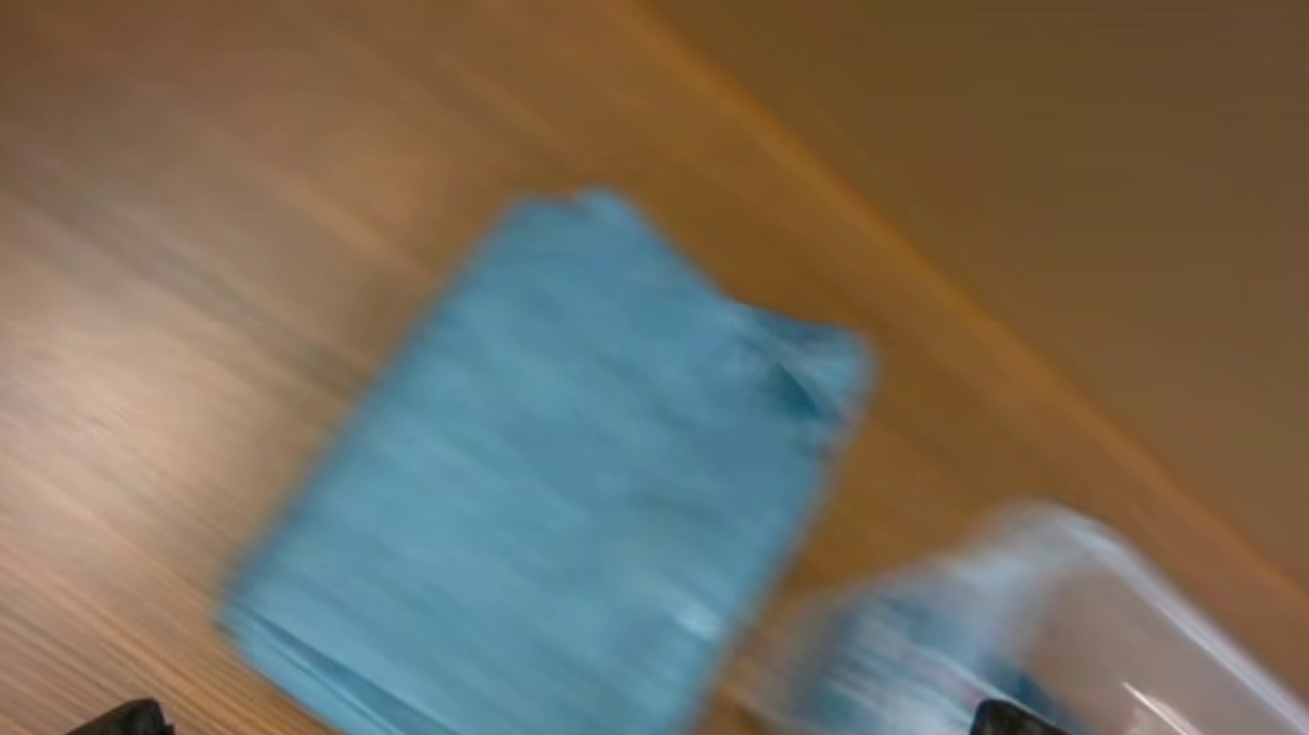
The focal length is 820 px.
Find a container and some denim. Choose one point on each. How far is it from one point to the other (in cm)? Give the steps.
Container: pixel (1039, 618), depth ~ 29.2 cm
Denim: pixel (510, 573), depth ~ 29.0 cm
Offset across the image ~ 19.1 cm
Depth offset = 29.2 - 29.0 = 0.2 cm
Total distance = sqrt(offset across the image**2 + depth offset**2) = sqrt(19.1**2 + 0.2**2) = 19.1 cm
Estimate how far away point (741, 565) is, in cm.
32.5
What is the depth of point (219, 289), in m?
0.33
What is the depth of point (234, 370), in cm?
32.2
